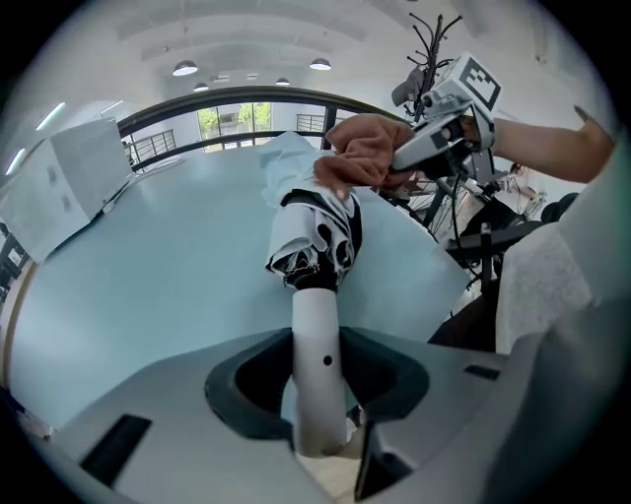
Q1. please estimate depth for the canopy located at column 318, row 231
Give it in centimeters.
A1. 10.1 cm

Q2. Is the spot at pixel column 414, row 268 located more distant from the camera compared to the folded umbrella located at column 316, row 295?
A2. yes

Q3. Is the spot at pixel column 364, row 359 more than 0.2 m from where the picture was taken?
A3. no

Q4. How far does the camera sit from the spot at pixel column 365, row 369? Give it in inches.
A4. 2.5 in

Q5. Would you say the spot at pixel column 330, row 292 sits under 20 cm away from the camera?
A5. yes

